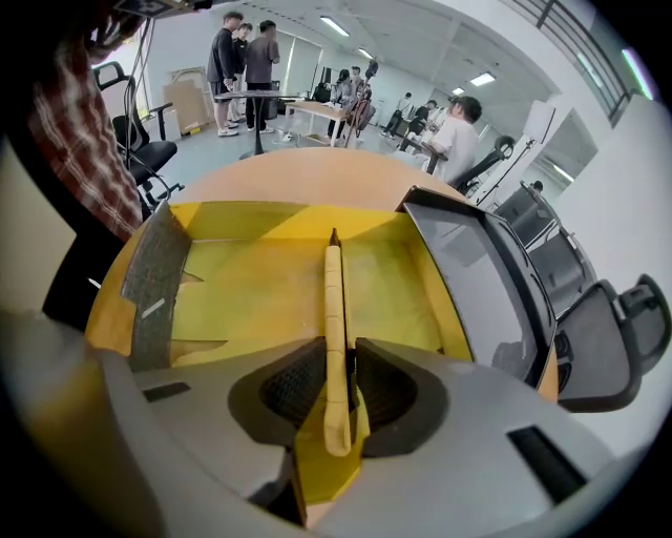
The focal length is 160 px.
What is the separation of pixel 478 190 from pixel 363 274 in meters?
2.35

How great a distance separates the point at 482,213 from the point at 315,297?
0.25 metres

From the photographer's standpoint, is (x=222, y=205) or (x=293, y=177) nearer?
(x=222, y=205)

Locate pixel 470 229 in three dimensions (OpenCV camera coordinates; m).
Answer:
(0.166, -0.043, 0.162)

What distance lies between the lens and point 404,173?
0.35m

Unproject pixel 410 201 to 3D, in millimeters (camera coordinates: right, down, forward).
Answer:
(72, -63, 145)

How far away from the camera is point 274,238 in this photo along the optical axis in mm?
147

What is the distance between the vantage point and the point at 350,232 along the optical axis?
0.16 m

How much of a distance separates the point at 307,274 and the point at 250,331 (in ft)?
0.22

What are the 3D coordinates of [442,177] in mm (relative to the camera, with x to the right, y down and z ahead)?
(910, -756, 1129)

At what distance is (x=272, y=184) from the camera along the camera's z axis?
0.646 ft

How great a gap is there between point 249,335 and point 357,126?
2.95 metres

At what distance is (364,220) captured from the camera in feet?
0.49

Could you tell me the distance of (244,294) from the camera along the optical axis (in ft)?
0.39

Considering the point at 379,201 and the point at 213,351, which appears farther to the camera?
the point at 379,201

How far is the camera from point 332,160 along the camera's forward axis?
0.28 metres

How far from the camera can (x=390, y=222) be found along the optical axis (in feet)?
0.52

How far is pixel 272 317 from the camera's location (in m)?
0.12

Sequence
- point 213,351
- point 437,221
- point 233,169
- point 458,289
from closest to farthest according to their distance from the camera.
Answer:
1. point 213,351
2. point 458,289
3. point 437,221
4. point 233,169

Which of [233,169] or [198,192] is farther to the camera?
[233,169]

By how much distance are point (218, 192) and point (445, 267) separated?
0.863ft

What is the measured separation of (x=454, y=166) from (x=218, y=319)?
163.3 cm

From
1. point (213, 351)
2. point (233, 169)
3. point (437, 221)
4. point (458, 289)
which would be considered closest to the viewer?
point (213, 351)
